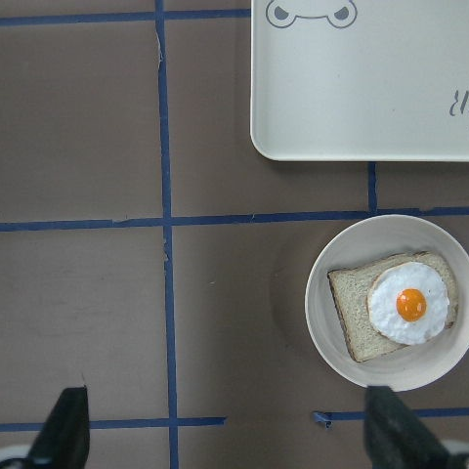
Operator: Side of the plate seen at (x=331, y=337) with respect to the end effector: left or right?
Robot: Should be right.
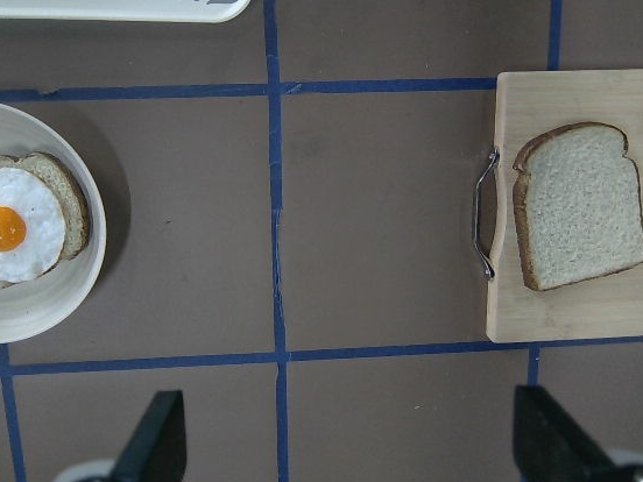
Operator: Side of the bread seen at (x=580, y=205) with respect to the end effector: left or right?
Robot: Should be right.
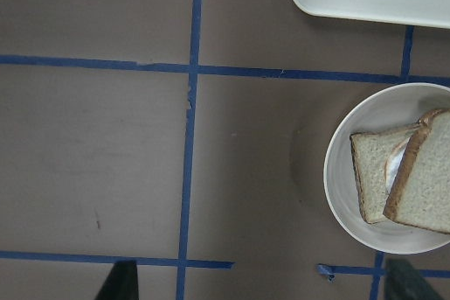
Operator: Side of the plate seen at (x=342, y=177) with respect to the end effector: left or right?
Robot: Should be right.
